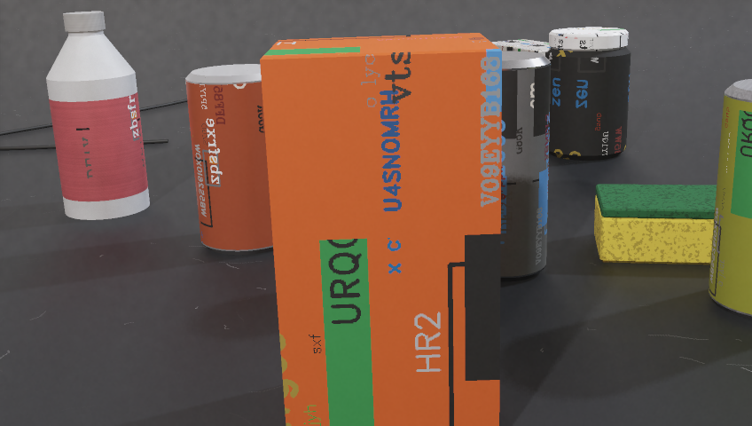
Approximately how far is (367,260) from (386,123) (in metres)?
0.054

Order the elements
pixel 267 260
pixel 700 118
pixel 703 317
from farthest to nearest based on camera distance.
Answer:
1. pixel 700 118
2. pixel 267 260
3. pixel 703 317

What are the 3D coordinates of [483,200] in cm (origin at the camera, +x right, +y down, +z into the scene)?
(4.1, -0.5, 33.5)

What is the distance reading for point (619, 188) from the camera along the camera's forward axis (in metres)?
0.598

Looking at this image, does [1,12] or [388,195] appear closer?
[388,195]

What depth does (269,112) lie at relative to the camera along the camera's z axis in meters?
0.325

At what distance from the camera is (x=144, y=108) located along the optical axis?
117.0cm

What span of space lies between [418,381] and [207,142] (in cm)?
28.3

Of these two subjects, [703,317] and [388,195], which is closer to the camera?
[388,195]

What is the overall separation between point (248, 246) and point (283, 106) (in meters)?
0.286

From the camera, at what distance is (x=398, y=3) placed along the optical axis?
3.136m

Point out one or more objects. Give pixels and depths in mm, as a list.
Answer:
- jar (588, 92): 802 mm
- sponge (654, 223): 552 mm

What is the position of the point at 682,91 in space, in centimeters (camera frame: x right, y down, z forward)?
(40.5, -16.0, 116.9)

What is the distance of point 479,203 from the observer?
33.5 centimetres

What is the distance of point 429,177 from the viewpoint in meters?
0.332

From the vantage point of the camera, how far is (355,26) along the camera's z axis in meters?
2.295

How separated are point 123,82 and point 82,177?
0.263 ft

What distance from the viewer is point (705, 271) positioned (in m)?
0.546
